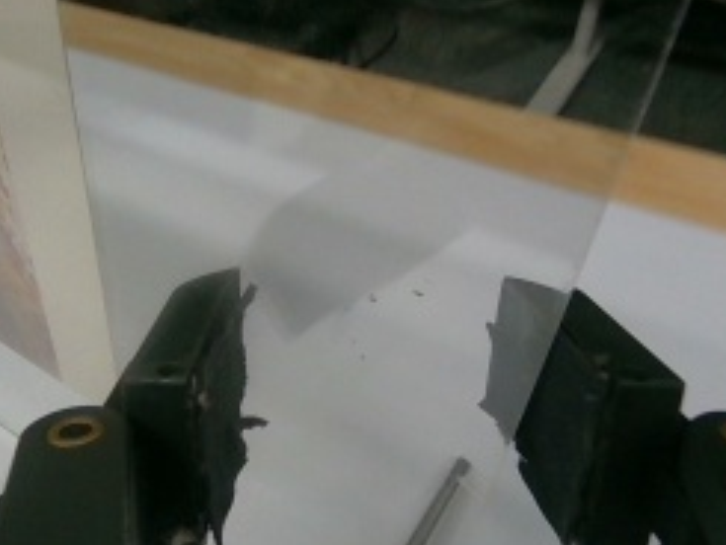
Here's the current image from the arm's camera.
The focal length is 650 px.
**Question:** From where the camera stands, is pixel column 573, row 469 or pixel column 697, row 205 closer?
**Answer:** pixel column 573, row 469

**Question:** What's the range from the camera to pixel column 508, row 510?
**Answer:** about 20.0 cm

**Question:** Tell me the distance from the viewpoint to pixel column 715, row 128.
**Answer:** about 144.4 cm

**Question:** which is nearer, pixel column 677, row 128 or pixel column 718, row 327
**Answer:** pixel column 718, row 327

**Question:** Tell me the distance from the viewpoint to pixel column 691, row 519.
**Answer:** about 7.2 cm

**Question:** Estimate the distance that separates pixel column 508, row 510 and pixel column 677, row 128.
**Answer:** about 144.2 cm

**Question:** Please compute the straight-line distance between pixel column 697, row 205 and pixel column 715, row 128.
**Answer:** about 128.6 cm

